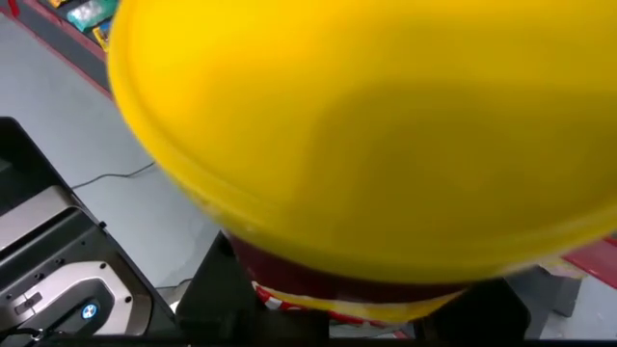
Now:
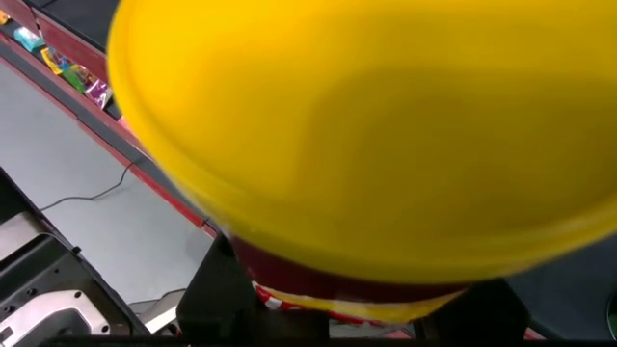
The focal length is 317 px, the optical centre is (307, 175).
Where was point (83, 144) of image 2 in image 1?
[119, 125]
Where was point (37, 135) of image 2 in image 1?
[77, 116]
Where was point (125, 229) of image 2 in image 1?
[158, 206]
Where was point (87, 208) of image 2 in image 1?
[122, 185]
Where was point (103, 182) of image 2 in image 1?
[138, 161]
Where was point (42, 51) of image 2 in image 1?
[94, 30]
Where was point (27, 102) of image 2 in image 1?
[68, 85]
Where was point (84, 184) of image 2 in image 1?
[119, 162]
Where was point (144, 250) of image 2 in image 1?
[175, 226]
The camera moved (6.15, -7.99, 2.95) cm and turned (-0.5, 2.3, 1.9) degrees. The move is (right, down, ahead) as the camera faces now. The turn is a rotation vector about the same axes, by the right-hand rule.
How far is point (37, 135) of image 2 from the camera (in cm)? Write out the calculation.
Match in image 1: (77, 116)
Lens distortion: small
With the camera's turn undone = (77, 116) rotated by (0.5, -2.3, -1.9) degrees = (55, 119)
Disparity in x = 55 - 37 = 18 px
Pixels from centre = 55 - 307 = -252 px
Depth = (focal length * move right - pixels from centre * move ahead) / disparity = (317 * 6.15 - (-252) * 2.95) / 18 = (1949.55 - (-743.4)) / 18 = 2692.95 / 18 = 149.6 cm
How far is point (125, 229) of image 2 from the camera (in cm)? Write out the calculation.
Match in image 1: (158, 206)
Lens distortion: small
With the camera's turn undone = (158, 206) rotated by (0.5, -2.3, -1.9) degrees = (143, 209)
Disparity in y = 209 - 229 = -20 px
Pixels from centre = 209 - 175 = 34 px
Depth = (focal length * move down - pixels from centre * move ahead) / disparity = (317 * (-7.99) - 34 * 2.95) / (-20) = (-2532.83 - 100.3) / (-20) = -2633.13 / (-20) = 131.7 cm
